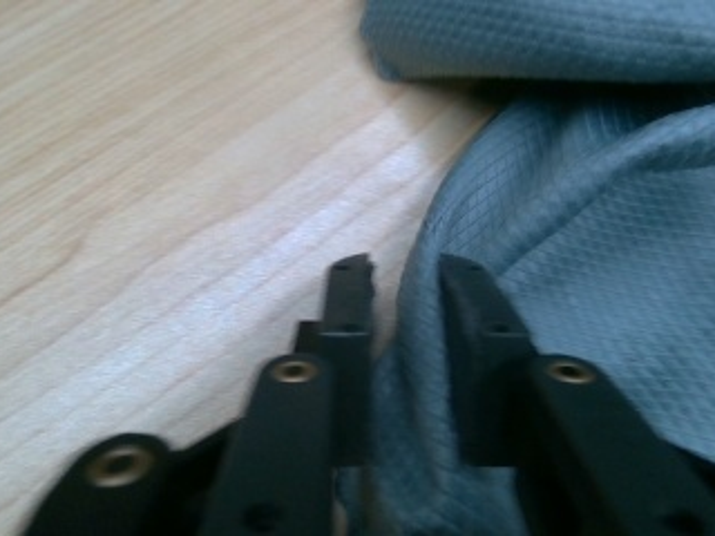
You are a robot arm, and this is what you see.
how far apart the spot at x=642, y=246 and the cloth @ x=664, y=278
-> 8 millimetres.
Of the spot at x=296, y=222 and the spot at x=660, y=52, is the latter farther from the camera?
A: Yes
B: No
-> B
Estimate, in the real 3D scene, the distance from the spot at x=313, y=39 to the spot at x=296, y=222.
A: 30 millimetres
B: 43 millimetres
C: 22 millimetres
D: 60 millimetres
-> D
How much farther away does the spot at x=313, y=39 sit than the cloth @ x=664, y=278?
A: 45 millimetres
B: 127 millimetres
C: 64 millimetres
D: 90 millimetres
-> A
